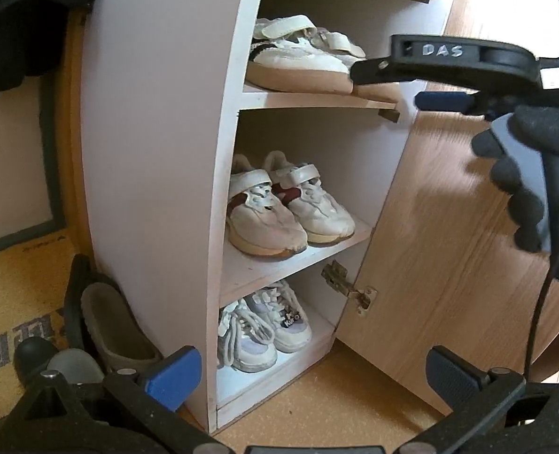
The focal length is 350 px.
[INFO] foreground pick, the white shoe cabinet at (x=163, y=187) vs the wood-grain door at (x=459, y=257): white shoe cabinet
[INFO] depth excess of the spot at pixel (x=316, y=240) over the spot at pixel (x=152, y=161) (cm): 9
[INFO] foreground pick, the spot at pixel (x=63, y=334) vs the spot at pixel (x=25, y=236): spot at pixel (x=63, y=334)
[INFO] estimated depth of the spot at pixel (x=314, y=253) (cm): 41
